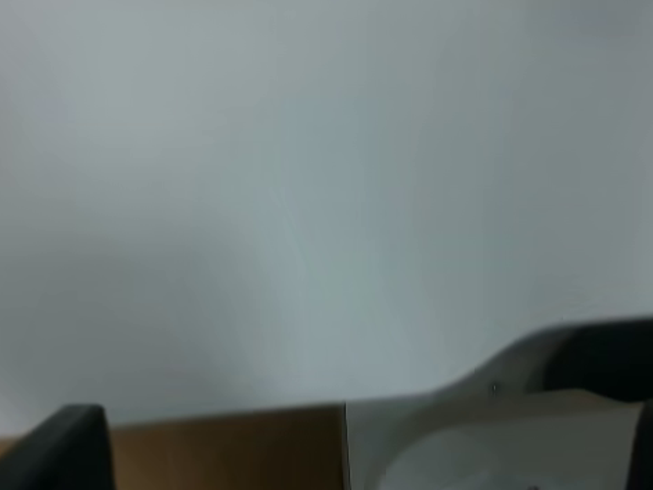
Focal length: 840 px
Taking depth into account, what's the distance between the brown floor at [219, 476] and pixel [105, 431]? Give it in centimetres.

56.8 cm

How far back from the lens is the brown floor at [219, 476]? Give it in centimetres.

66.4 cm

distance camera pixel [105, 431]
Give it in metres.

0.121 m

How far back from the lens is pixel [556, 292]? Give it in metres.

0.354 m

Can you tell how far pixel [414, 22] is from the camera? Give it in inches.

12.6 in

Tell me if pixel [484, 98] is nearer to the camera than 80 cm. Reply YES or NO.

YES

